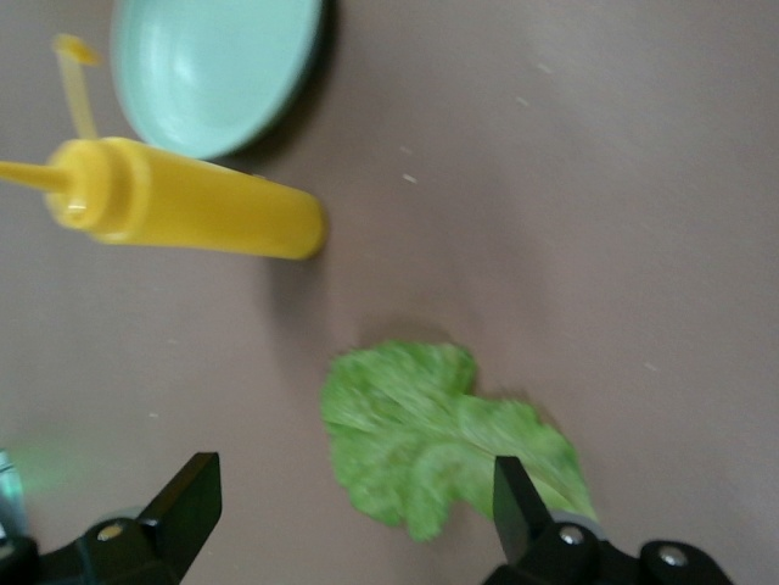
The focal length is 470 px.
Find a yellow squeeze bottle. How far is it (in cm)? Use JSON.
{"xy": [117, 189], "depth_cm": 19.2}
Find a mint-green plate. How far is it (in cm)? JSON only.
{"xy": [209, 72], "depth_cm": 35.8}
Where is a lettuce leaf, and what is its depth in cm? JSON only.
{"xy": [418, 444], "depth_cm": 27.6}
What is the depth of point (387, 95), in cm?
29.7
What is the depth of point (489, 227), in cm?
26.8
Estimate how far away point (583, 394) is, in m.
0.246
